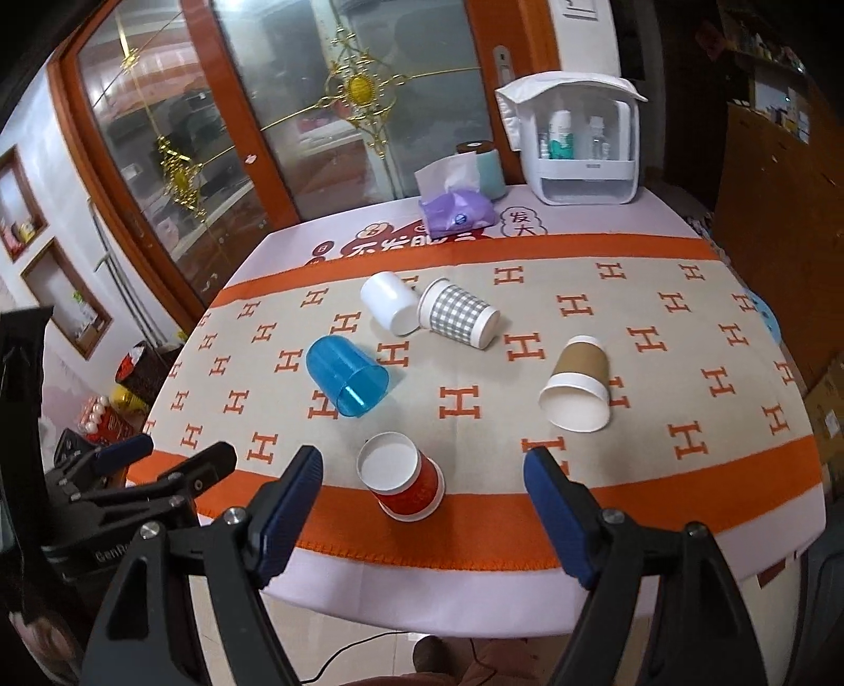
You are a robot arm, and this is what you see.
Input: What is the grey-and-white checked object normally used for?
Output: It is used for holding drinks.
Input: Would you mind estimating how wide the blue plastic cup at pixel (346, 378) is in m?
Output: 0.065 m
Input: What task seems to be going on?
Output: picking up or sorting cups
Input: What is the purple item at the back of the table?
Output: a pack of tissues
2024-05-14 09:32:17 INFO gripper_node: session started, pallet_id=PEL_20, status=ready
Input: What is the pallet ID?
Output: PEL_20
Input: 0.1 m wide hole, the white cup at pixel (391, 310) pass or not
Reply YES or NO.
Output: YES
